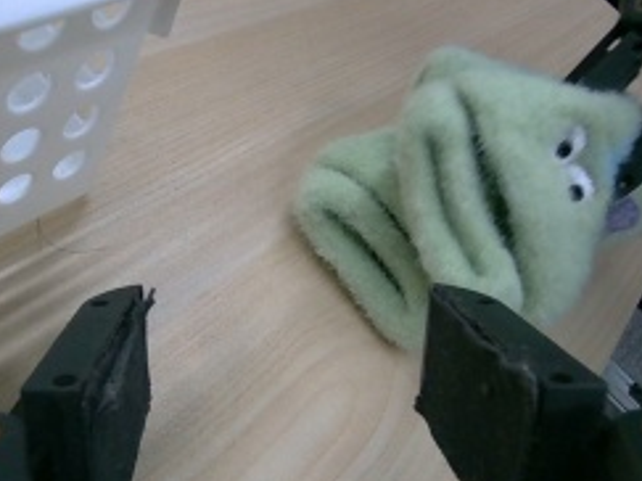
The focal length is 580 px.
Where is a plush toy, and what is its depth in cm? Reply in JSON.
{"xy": [458, 199], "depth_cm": 14.9}
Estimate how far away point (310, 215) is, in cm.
17.3
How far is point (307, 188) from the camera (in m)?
0.174
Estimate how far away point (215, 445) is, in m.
0.141
